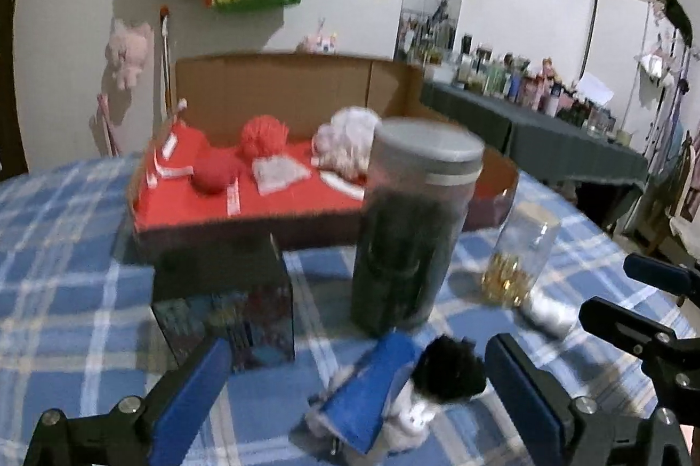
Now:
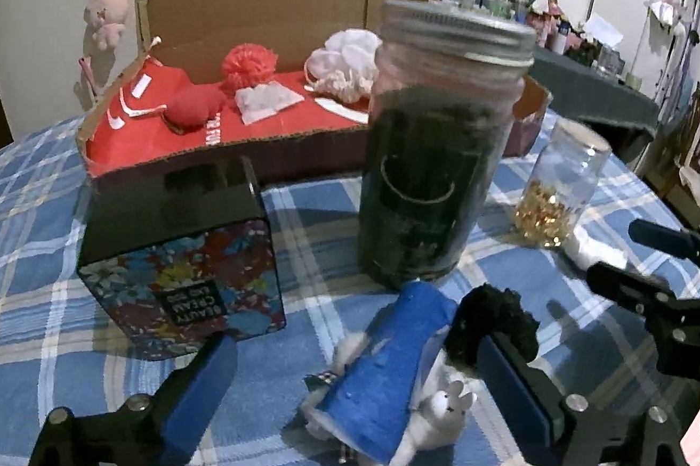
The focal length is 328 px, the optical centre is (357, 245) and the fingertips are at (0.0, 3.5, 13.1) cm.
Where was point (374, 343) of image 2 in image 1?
[359, 371]
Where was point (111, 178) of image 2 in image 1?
[153, 233]
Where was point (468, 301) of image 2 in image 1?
[430, 346]
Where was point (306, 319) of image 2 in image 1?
[310, 356]
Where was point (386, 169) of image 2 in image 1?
[372, 249]
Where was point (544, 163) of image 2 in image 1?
[505, 238]
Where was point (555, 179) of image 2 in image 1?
[513, 251]
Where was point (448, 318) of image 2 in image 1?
[415, 357]
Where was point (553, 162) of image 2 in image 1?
[512, 238]
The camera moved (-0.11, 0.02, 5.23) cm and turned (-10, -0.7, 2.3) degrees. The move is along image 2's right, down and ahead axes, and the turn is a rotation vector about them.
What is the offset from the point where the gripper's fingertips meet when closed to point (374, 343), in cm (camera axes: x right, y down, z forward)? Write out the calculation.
In image 1: (359, 371)
Lens distortion: too large to triangulate
Depth by eye ≈ 11.1 cm
Right of the camera = (x − centre x) × depth / focal length = (374 − 357) × 11.1 / 328 = 0.6 cm
Down from the camera = (y − centre y) × depth / focal length = (343 − 245) × 11.1 / 328 = 3.3 cm
Offset = (right, down, depth) − fingertips = (0.6, 3.3, 11.1) − (0.0, 3.5, 13.1) = (0.6, -0.2, -2.0) cm
Between the fingers? yes
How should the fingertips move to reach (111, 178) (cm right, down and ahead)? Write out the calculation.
In image 1: (153, 233)
Lens distortion: too large to triangulate
Depth by eye ≈ 15.3 cm
Right of the camera ≈ -14.7 cm
Down from the camera ≈ -4.0 cm
Offset = (right, down, depth) − fingertips = (-14.7, -4.0, 15.3) − (0.0, 3.5, 13.1) = (-14.7, -7.5, 2.2) cm
Between the fingers? no
